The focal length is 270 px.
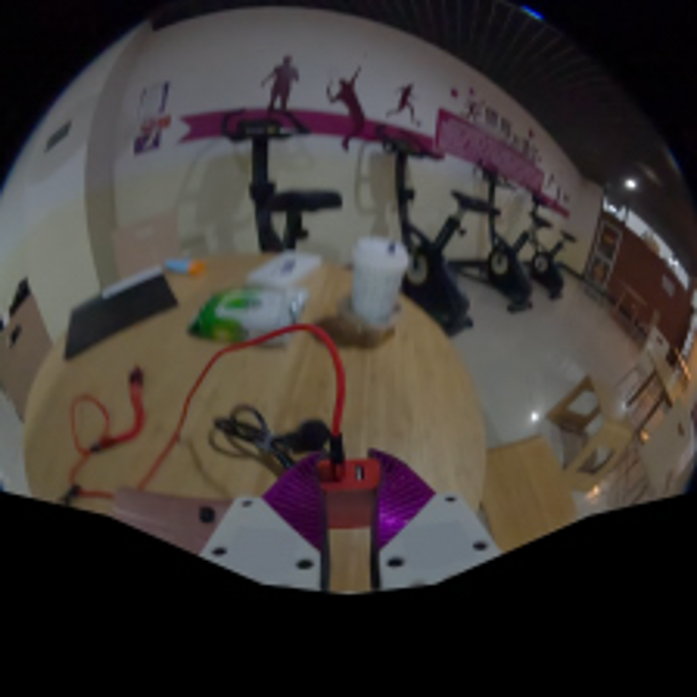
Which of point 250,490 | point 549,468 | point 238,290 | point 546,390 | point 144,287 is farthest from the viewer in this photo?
point 546,390

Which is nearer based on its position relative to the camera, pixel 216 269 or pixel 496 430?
pixel 216 269

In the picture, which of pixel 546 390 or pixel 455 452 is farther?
pixel 546 390

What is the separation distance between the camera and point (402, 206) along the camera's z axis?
71.99 inches

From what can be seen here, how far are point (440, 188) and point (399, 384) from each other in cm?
268.0

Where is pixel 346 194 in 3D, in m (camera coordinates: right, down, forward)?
(-0.015, -1.260, 1.992)

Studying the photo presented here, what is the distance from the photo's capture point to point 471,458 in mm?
303

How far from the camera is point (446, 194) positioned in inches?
93.88

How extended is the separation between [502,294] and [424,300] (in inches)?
54.37

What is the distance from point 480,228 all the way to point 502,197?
1.958ft

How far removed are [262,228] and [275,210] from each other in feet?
1.76

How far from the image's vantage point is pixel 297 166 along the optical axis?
1.67 metres

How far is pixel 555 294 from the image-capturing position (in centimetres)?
300.1

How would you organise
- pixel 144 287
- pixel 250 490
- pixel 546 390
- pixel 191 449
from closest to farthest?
pixel 250 490 → pixel 191 449 → pixel 144 287 → pixel 546 390

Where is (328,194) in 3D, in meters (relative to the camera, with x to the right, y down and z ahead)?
(-0.078, -0.583, 0.919)

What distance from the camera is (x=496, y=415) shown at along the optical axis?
1411mm

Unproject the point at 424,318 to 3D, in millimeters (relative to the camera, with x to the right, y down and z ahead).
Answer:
(158, -60, 551)

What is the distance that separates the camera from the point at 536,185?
2.88 m

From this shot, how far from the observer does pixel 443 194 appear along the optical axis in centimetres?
237.0

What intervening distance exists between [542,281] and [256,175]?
3.95m

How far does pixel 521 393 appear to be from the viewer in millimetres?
1566

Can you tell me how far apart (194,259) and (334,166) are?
5.354 feet

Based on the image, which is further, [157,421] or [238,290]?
[238,290]
